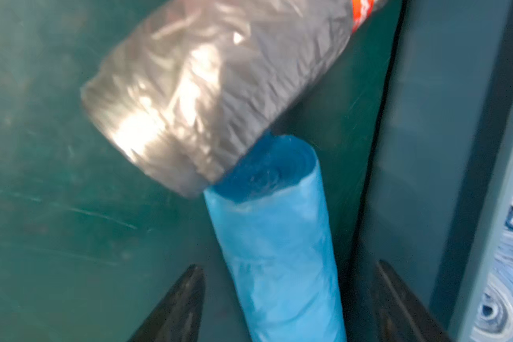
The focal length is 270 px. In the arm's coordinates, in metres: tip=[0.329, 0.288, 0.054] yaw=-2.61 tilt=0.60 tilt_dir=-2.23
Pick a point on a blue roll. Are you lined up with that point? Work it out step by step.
Blue roll: at (267, 209)
Spot straight below the gripper: (283, 282)
Offset right in the picture ≈ -0.007 m
Offset up in the picture ≈ 0.030 m
Picture right, in the arm's axes = (cos(yaw), sin(yaw)) = (cos(-2.61), sin(-2.61)) = (-0.862, -0.507)
Picture up, in the arm's axes = (-sin(yaw), cos(yaw)) = (0.507, -0.862)
Move = offset right * picture right + offset up * picture up = -0.007 * (-0.862, -0.507) + 0.030 * (0.507, -0.862) = (0.021, -0.022) m
Goal = tip + move = (0.329, 0.288) + (0.021, -0.022) = (0.350, 0.266) m
Distance to move = sqrt(0.021^2 + (-0.022)^2) = 0.030 m
Lined up (within 0.02 m)? 0.030 >= 0.02, so no
